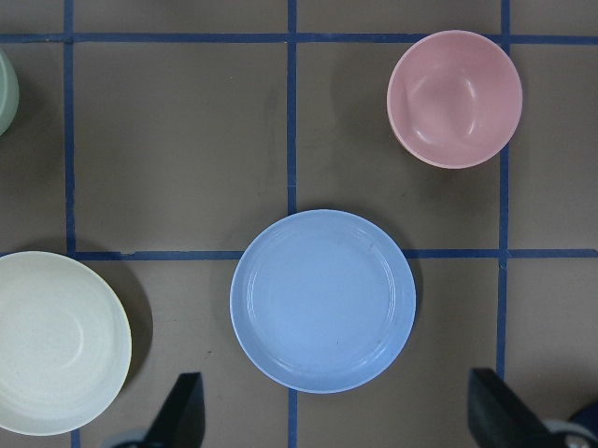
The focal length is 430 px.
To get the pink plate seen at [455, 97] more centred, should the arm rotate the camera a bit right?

Yes

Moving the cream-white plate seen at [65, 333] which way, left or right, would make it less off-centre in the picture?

Right

